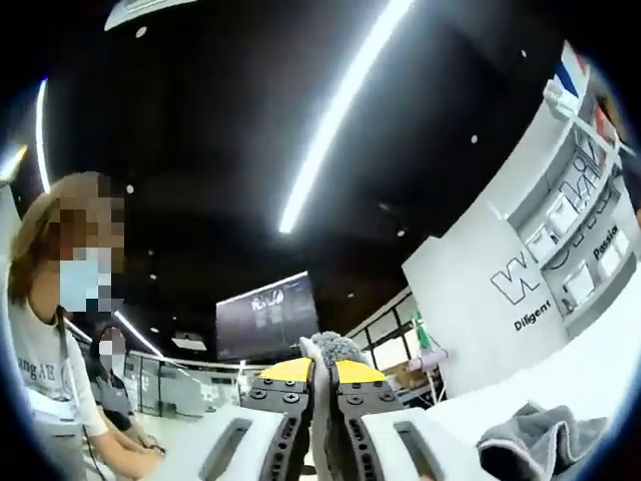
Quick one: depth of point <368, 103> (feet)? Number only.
4.6
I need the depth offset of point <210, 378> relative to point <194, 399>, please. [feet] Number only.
2.6
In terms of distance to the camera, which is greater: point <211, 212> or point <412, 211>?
point <412, 211>
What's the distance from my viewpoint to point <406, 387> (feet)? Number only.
7.2
